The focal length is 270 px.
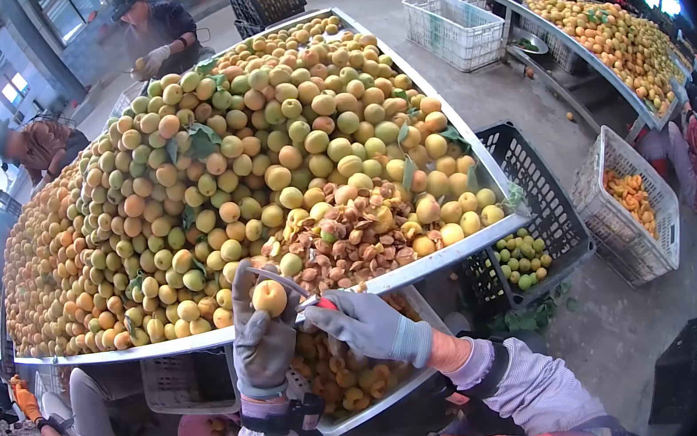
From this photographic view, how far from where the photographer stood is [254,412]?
26.0cm

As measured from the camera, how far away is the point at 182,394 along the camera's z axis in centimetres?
61.2

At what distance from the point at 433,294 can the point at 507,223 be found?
46.4cm

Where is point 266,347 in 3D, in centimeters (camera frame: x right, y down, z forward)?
(-9.2, 15.0, 27.8)

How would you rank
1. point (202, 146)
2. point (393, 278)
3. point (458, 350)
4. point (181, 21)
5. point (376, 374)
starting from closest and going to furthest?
1. point (458, 350)
2. point (393, 278)
3. point (202, 146)
4. point (376, 374)
5. point (181, 21)

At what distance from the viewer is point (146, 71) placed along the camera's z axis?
0.76 metres

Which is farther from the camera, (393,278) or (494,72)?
(494,72)

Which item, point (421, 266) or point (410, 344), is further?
point (421, 266)

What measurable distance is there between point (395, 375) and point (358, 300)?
376mm

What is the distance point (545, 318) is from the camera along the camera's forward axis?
0.69 meters

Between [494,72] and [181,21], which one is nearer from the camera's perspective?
[181,21]

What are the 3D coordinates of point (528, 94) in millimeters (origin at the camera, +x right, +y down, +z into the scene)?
(995, -653, 1128)

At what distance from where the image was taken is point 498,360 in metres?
0.24

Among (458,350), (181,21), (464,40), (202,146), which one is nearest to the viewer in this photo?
(458,350)

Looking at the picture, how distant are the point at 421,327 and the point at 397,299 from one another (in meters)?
0.39

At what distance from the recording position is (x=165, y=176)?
409 mm

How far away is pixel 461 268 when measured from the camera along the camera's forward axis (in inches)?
31.29

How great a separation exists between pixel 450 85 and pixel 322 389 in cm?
141.3

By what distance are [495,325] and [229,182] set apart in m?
0.83

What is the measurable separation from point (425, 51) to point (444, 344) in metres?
1.61

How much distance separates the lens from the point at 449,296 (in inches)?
30.82

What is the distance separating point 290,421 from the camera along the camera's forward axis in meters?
0.27

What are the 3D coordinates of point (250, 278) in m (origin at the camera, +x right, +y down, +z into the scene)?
(-0.110, 0.069, 0.291)
